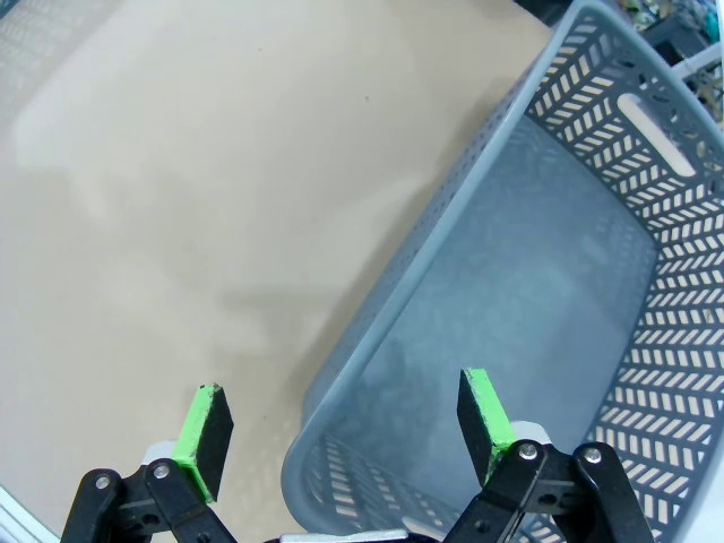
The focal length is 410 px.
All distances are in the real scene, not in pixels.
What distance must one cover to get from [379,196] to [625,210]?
0.220 meters

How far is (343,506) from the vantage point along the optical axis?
14.1cm

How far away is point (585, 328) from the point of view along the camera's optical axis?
28.0cm

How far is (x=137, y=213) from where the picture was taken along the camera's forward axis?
0.769ft

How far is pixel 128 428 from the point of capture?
0.218m

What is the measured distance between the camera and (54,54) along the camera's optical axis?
0.230 m

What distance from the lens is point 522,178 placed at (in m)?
0.284

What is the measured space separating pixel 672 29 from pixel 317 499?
213.1 cm

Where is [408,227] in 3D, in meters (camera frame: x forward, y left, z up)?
(0.267, -0.031, 0.035)

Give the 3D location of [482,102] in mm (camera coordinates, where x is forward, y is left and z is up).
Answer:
(292, -94, 140)

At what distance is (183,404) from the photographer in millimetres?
228

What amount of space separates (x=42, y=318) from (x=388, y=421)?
23.9 cm

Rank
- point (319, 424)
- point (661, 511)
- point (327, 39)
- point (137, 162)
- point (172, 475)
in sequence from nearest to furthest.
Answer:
point (172, 475), point (319, 424), point (661, 511), point (137, 162), point (327, 39)

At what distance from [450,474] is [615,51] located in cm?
29.6

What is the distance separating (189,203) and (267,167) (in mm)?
55

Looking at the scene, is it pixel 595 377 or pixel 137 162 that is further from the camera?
pixel 595 377

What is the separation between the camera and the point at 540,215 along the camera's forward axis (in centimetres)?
28.3

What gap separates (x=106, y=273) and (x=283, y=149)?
140 mm

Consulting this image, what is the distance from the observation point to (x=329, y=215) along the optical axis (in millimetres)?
258

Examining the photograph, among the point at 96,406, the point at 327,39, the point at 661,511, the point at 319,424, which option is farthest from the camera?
the point at 327,39

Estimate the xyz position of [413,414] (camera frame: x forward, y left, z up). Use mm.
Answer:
(249, -32, -83)

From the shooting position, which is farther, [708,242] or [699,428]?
[708,242]

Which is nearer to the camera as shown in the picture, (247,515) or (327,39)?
(247,515)
